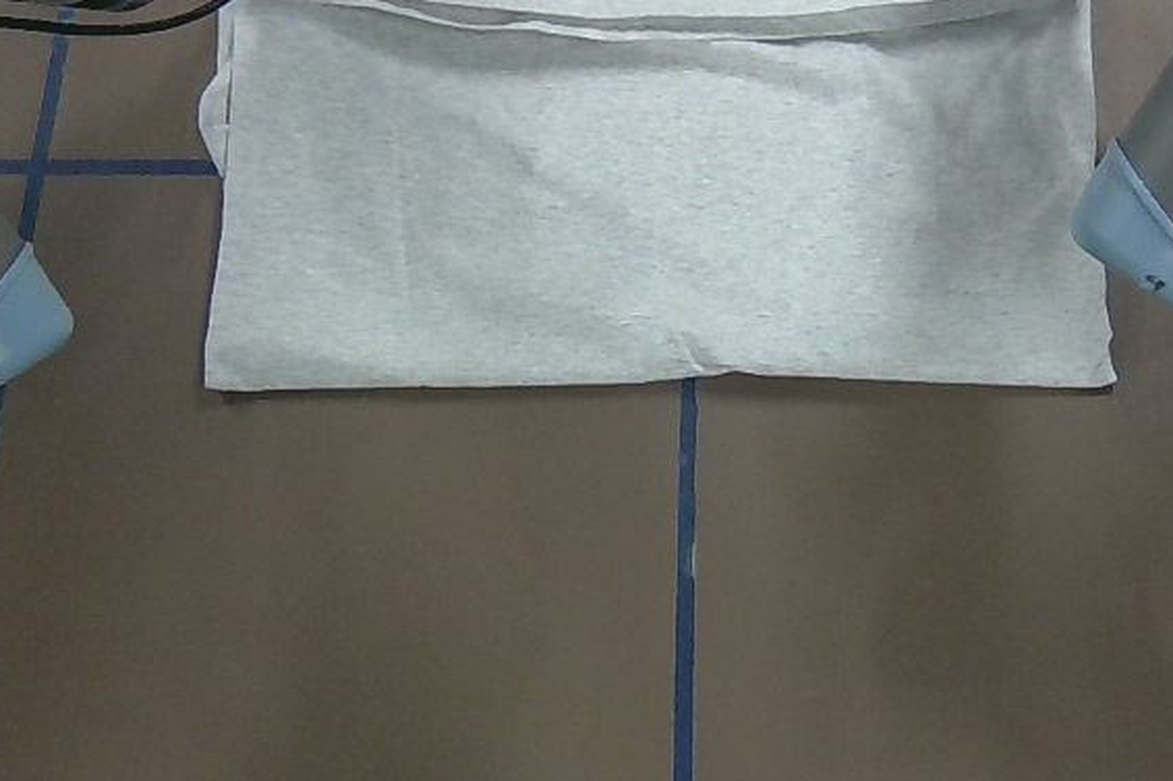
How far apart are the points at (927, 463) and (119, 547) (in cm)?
45.8
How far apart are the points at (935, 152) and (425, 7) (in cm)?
33.0
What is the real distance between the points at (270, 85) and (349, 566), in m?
0.300
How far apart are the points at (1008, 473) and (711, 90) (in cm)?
30.1
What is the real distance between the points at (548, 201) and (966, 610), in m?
0.348
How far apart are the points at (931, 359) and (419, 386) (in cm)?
29.9
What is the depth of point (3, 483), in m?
0.822
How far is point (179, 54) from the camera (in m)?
0.927
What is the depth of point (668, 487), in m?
0.825
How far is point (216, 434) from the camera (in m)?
0.833
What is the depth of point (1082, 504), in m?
0.828
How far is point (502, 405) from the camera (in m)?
0.846
